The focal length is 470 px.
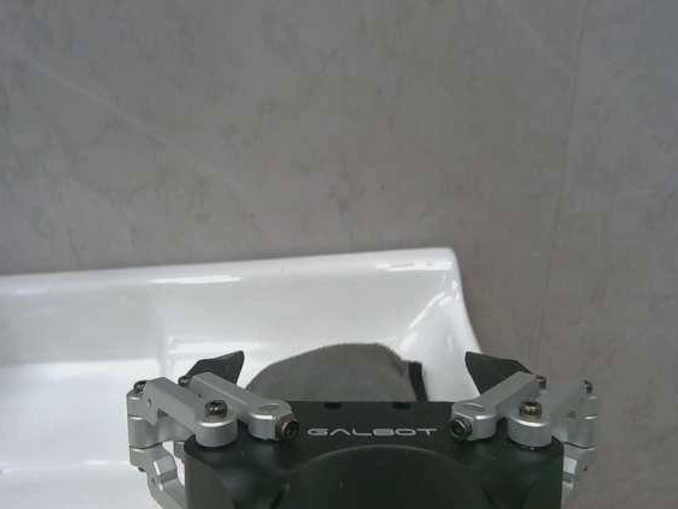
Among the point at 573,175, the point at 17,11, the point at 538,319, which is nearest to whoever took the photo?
the point at 17,11

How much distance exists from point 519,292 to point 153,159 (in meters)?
0.29

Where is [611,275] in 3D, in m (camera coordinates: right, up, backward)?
(0.213, -0.016, -0.366)

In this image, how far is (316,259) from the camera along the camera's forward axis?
13.70 inches

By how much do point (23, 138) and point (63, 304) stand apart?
0.394ft

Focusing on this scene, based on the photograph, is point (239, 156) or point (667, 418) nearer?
point (239, 156)

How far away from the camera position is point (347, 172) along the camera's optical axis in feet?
1.06

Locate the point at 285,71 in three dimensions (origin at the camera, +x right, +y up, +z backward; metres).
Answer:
(-0.034, 0.116, -0.294)

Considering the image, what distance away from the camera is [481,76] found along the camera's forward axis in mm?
298

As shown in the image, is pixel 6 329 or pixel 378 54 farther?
pixel 6 329

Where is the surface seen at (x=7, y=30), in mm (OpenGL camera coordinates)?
(-202, 137, -279)

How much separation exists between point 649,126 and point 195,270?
1.090 feet

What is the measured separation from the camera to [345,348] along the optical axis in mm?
291

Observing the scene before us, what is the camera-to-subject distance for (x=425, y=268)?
333mm

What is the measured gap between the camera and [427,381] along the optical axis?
292 millimetres

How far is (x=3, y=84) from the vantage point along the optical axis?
29.3cm

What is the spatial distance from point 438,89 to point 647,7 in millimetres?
131

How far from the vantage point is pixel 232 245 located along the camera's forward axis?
13.67 inches

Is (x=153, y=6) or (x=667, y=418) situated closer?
(x=153, y=6)

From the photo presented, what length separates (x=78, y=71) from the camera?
291 millimetres

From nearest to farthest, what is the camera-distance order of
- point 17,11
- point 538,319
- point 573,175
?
1. point 17,11
2. point 573,175
3. point 538,319

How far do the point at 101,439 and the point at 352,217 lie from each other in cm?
22.5

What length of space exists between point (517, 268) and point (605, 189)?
8.2 centimetres
